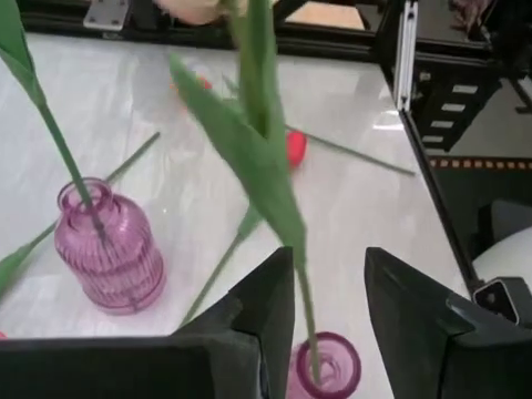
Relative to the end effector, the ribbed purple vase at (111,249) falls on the left.
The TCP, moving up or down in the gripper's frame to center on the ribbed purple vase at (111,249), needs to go 5.5 cm down.
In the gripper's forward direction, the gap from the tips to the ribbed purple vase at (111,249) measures 11.5 cm.
